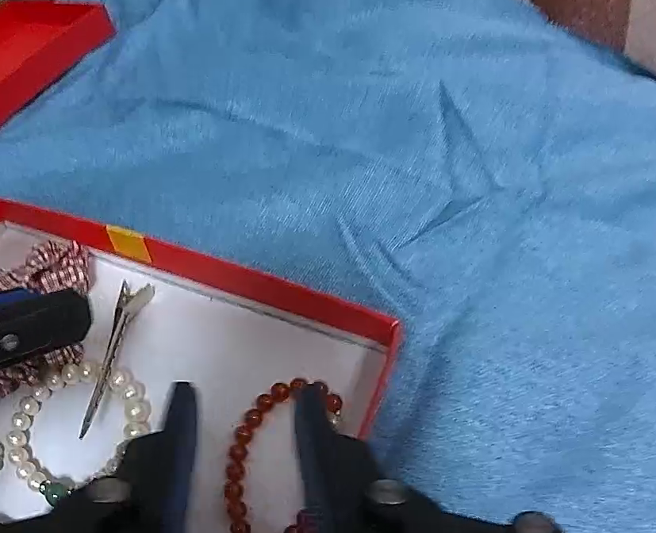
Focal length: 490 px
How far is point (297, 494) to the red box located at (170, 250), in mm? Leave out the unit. 122
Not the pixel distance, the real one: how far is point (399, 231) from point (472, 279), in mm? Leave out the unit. 45
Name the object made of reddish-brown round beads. It is a beaded bracelet.
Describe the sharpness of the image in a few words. Slightly soft, with blurry gripper fingers.
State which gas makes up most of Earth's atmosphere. Nitrogen makes up most of Earth's atmosphere.
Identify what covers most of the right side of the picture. It is a wrinkled blue cloth.
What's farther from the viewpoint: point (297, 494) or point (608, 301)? point (608, 301)
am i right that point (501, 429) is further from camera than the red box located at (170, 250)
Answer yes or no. No.
